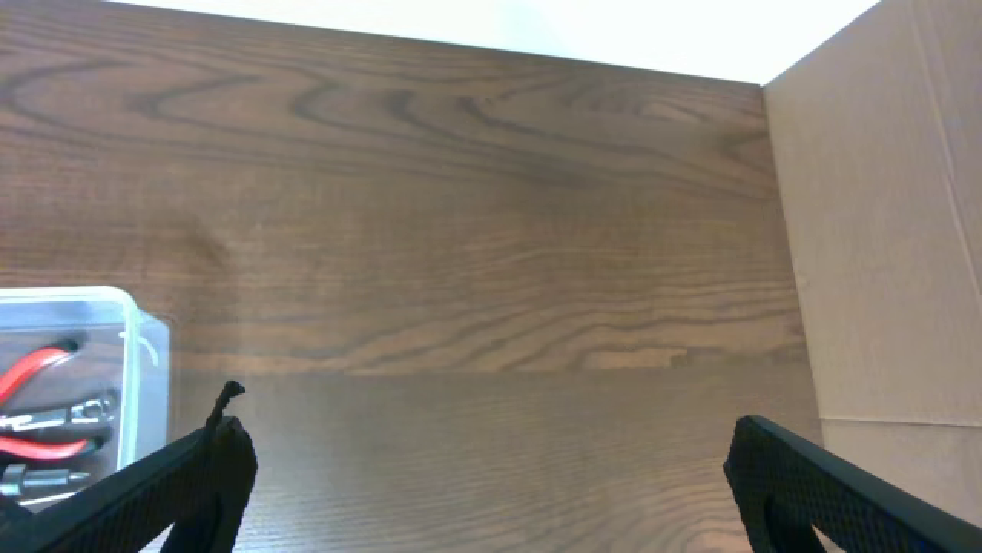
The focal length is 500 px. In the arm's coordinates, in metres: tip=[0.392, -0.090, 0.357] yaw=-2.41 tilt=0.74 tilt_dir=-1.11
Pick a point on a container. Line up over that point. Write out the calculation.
Container: pixel (89, 317)
Spot straight below the gripper: (392, 425)
Error right in the picture ≈ -0.237 m
Error up in the picture ≈ 0.079 m
Picture right, in the arm's axes = (cos(yaw), sin(yaw)) = (cos(-2.41), sin(-2.41)) = (-0.744, -0.668)
Picture up, in the arm's axes = (-sin(yaw), cos(yaw)) = (0.668, -0.744)
Move = error right × picture right + error up × picture up = -0.237 × (-0.744, -0.668) + 0.079 × (0.668, -0.744) = (0.229, 0.100) m
New position = tip + move = (0.392, -0.090) + (0.229, 0.100) = (0.621, 0.010) m
Distance to move = √(0.229² + 0.100²) = 0.250 m
Lined up before the move (within 0.02 m)? 0.250 ≥ 0.02, so no
